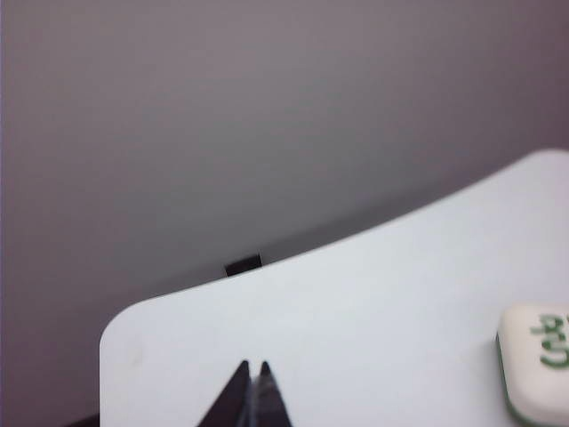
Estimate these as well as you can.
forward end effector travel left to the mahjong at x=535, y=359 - 158 mm.
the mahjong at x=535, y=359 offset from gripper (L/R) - 197 mm right.
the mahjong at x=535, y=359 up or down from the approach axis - Down.
